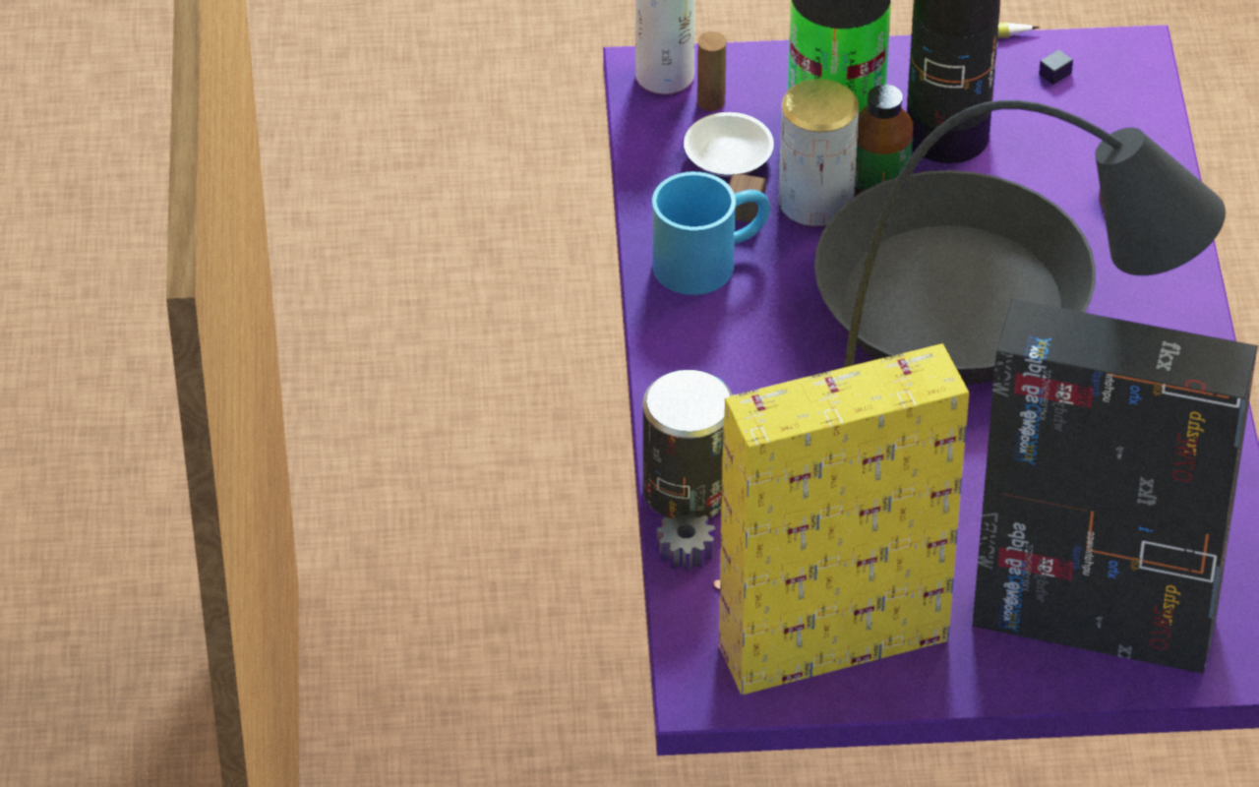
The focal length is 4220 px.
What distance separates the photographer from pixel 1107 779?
4.215 meters

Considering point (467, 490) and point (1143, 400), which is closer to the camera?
point (1143, 400)

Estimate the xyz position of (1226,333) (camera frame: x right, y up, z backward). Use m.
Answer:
(0.510, 0.051, -3.609)

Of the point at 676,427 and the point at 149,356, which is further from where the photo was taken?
the point at 149,356

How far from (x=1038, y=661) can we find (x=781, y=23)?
176.7 cm

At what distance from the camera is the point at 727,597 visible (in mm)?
3304

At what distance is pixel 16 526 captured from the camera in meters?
4.450

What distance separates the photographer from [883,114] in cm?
365.0

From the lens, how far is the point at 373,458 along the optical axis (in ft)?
14.816

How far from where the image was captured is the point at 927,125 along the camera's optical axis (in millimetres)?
3731

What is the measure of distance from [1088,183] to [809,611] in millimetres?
631

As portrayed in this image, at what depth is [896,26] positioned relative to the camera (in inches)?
196.54

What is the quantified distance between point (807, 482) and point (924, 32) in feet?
2.056

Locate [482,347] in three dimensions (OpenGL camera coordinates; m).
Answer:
(-0.161, 0.050, -4.629)

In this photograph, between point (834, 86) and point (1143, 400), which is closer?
point (1143, 400)

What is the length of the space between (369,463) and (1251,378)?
154.7cm

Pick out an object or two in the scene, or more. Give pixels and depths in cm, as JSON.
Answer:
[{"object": "box", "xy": [840, 517], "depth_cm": 322.0}, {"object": "can", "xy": [817, 151], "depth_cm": 362.9}]

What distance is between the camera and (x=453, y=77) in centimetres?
493.2
